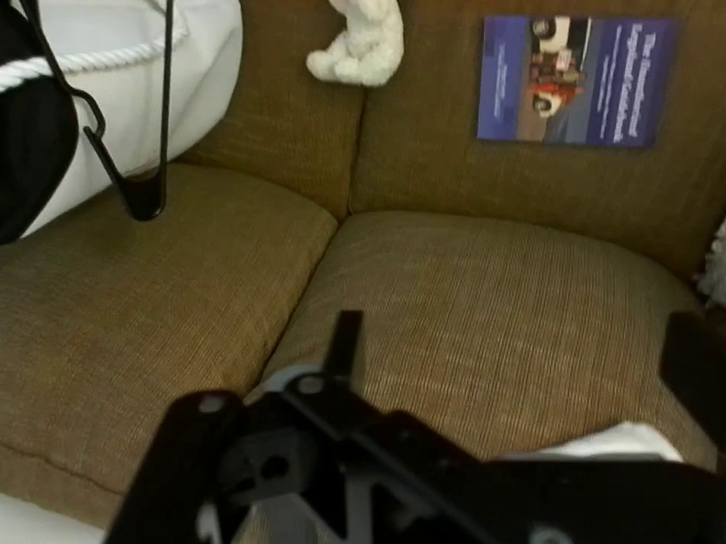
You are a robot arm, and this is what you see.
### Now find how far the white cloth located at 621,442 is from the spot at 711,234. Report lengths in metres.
Roughly 0.372m.

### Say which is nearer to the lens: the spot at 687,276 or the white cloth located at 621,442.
The white cloth located at 621,442, I think.

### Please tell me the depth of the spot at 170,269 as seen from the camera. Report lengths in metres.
Close to 0.683m.

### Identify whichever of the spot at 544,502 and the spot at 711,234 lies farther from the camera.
The more distant is the spot at 711,234.

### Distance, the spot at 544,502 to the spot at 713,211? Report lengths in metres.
About 0.773m apart.

